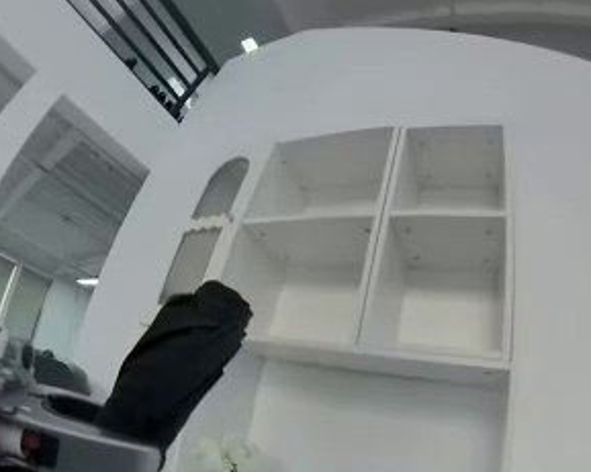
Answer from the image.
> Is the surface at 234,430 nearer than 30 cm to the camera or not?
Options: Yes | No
No
